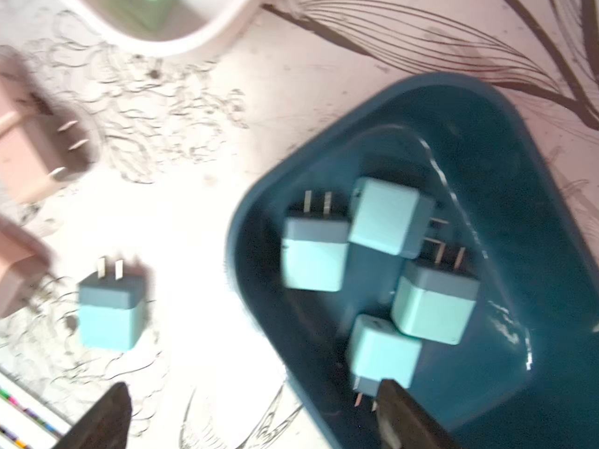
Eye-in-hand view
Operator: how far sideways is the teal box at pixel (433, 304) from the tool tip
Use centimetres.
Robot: Right by 11.7 cm.
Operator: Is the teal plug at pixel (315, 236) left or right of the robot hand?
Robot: Right.
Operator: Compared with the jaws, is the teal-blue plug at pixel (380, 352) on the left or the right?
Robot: Right.
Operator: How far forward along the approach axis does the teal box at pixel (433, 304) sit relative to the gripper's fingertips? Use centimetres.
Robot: 10.1 cm.
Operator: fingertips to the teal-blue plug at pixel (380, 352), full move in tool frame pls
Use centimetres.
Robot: Right by 8.5 cm / down by 8.2 cm / forward by 9.3 cm.
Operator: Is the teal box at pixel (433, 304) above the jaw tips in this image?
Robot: Yes.
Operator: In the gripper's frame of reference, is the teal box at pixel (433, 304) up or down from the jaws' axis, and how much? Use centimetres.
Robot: Down by 5.0 cm.
